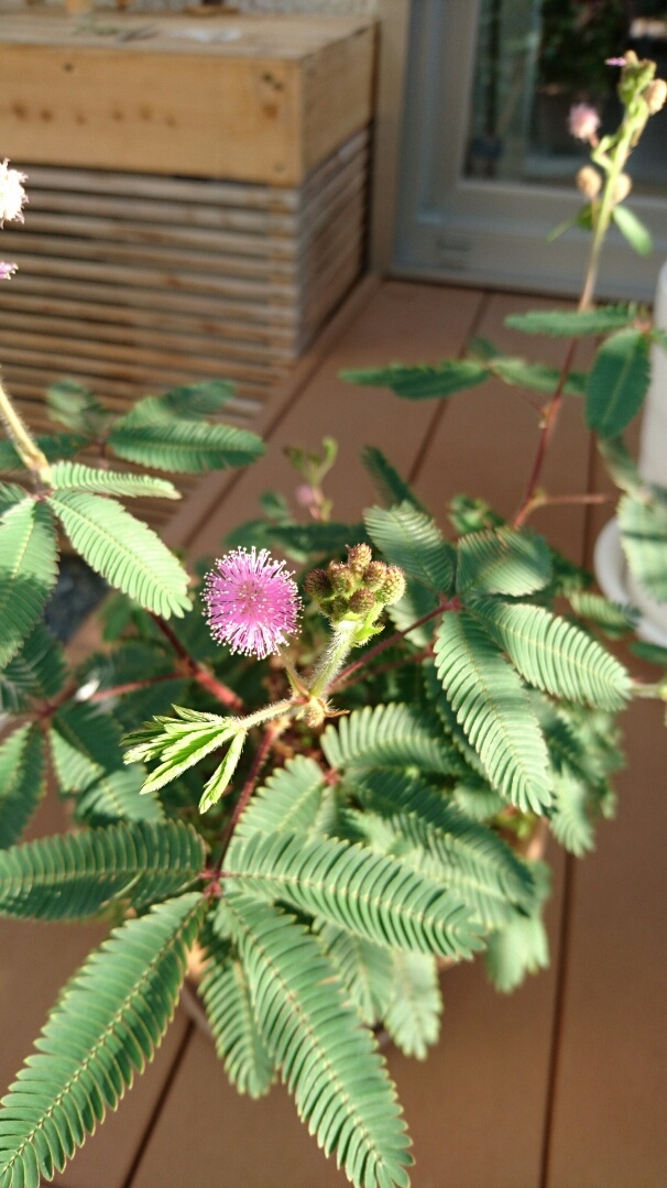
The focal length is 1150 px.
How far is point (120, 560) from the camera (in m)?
0.216
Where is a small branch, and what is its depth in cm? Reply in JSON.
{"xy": [392, 642], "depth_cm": 21.9}
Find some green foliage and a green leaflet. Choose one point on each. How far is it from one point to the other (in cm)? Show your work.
Green foliage: pixel (493, 711), depth ≈ 20.9 cm
Green leaflet: pixel (352, 891), depth ≈ 21.1 cm
Gap across the image ≈ 4.2 cm
Depth gap = 21.1 − 20.9 = 0.2 cm
Total distance = √(gap across the image² + depth gap²) = √(4.2² + 0.2²) = 4.2 cm
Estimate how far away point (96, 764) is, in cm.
24.1
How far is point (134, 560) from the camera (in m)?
0.216
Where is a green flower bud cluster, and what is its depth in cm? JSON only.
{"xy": [357, 587], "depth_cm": 17.9}
